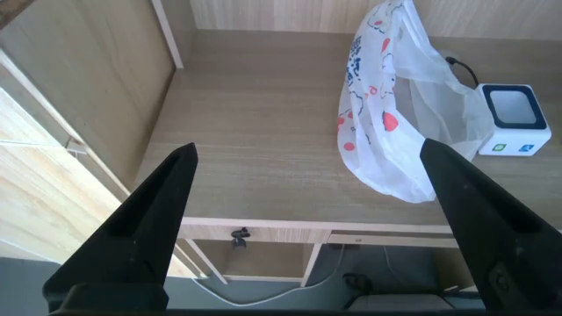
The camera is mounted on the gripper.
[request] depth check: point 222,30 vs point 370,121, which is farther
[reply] point 222,30
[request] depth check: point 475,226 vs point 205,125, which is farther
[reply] point 205,125
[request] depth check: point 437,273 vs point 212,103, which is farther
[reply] point 437,273
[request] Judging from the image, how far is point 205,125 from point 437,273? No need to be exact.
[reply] about 103 centimetres
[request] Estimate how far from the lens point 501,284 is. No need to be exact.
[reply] about 8 centimetres
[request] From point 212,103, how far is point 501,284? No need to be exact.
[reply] about 53 centimetres
